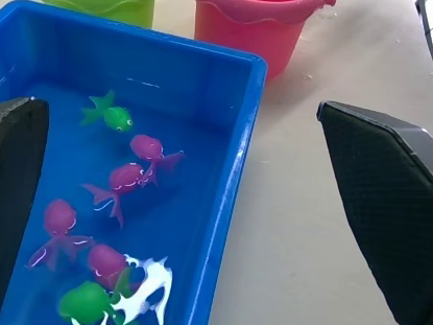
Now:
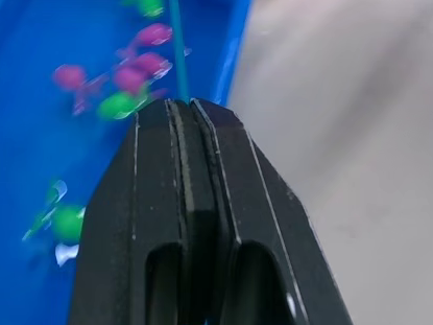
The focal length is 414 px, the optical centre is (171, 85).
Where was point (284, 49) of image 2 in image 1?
[287, 182]
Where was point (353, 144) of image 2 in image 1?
[376, 308]
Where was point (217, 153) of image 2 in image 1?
on the gripper
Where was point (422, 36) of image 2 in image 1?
out of view
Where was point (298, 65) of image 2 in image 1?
[305, 201]
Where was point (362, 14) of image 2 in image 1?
hidden
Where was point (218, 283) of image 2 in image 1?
on the gripper
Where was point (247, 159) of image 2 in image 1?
on the gripper
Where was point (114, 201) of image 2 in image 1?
on the gripper
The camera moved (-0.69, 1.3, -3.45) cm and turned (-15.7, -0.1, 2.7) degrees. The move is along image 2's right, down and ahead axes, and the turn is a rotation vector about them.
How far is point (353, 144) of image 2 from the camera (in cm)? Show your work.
In image 1: (376, 308)
Lens distortion: too large to triangulate
Depth ~ 30.5 cm
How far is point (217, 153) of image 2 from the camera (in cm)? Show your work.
In image 1: it moves with the camera, so can't triangulate
Depth ~ 6.8 cm
